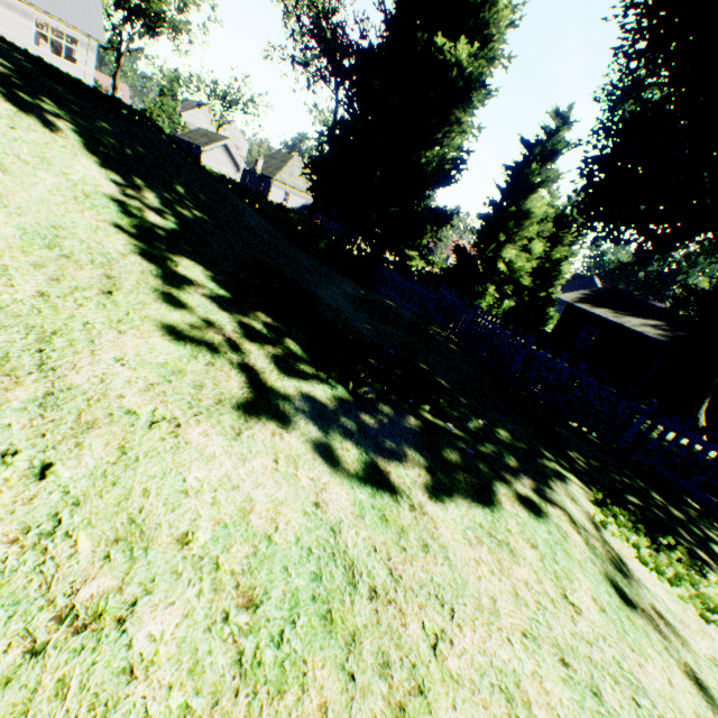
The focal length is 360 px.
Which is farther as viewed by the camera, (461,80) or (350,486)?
(461,80)

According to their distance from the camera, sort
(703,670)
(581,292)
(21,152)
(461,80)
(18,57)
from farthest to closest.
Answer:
(581,292) → (461,80) → (18,57) → (21,152) → (703,670)

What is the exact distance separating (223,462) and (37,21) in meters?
50.7

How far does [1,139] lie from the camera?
10.6 ft

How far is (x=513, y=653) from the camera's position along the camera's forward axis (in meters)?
1.67

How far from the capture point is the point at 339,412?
2.77 metres

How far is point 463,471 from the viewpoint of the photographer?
115 inches

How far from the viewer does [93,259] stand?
274 cm

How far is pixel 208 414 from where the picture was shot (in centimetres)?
194

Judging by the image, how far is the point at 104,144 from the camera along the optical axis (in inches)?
183

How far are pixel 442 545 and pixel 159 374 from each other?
189cm

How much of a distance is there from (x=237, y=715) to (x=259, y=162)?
2432 inches

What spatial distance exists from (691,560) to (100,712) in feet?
17.4

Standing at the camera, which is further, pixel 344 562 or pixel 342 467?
pixel 342 467

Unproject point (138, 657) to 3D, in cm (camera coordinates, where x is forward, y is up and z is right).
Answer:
(101, -84, -62)

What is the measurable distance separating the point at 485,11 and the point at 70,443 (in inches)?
1300

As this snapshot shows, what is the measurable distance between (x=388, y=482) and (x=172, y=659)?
1506mm

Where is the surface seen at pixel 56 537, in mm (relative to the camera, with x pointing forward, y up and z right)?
(1146, -571, -966)

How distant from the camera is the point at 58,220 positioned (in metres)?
2.93

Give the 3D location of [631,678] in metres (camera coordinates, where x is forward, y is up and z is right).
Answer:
(1.81, -1.61, 1.37)

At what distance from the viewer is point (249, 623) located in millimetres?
1224

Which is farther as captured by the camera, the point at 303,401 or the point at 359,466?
the point at 303,401

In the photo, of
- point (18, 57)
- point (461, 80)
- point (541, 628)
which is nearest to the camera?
point (541, 628)
